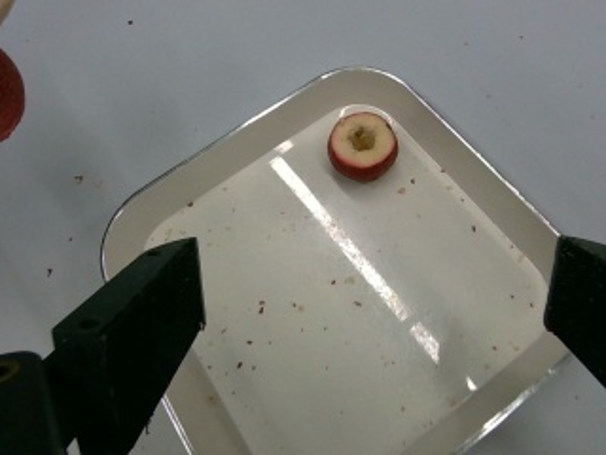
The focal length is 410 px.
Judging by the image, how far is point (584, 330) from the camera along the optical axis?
0.079 m

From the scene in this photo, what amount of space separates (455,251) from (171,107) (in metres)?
0.158

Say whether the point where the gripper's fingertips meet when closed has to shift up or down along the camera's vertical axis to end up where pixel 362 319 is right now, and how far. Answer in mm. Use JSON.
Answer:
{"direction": "down", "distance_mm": 30}

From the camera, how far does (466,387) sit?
0.478 ft

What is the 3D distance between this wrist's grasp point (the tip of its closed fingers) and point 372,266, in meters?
0.058

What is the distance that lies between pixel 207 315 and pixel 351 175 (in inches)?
3.25

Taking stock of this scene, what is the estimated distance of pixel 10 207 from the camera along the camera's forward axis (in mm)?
210

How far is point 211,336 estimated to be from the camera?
0.168 meters

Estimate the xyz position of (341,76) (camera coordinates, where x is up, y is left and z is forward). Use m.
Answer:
(0.069, -0.018, 0.188)

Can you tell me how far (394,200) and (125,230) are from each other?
115 mm

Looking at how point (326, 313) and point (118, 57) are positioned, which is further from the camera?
point (118, 57)

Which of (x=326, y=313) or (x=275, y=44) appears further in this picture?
(x=275, y=44)

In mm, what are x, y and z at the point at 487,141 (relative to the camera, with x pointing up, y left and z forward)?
(40, -85, 184)

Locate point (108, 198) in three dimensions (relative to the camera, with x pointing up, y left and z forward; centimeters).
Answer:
(1.4, 9.2, 20.3)

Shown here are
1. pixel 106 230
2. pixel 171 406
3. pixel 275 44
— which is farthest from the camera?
pixel 275 44

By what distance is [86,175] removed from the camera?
0.210 metres

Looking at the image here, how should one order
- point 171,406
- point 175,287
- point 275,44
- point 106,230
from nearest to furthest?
point 175,287
point 171,406
point 106,230
point 275,44

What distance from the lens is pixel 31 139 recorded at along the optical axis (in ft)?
0.736

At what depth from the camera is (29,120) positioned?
0.229 m

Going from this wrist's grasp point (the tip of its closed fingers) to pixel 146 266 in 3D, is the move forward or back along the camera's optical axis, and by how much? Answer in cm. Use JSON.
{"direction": "back", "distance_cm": 3.0}

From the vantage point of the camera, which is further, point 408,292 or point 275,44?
point 275,44

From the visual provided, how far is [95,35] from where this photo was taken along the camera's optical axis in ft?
0.809

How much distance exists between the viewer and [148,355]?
73mm

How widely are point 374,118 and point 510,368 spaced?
11.1cm

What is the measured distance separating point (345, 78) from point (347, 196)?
0.055m

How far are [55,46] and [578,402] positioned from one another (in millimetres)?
313

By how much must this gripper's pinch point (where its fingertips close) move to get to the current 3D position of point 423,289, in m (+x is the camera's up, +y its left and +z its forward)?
(-0.018, -0.030, 0.050)
